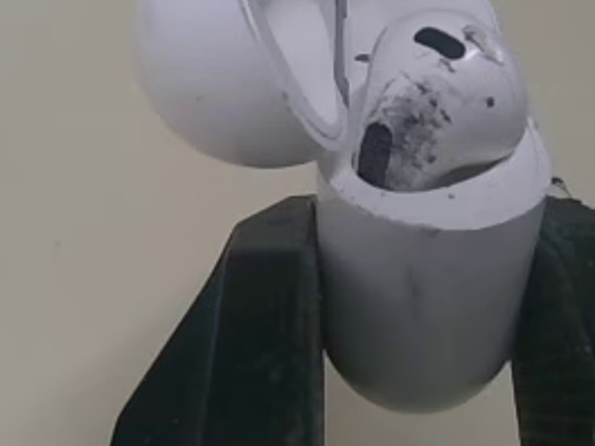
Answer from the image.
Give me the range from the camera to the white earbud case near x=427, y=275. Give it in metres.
Its depth is about 0.073 m.
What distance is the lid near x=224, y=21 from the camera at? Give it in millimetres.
Its depth is about 65 mm.
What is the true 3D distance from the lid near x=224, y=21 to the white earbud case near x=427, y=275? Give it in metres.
My estimate is 0.026 m.
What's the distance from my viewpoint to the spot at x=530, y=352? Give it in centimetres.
Maybe 7.9 cm.
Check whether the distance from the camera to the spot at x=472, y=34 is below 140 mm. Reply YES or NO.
YES
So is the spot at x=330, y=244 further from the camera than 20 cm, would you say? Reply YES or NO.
NO
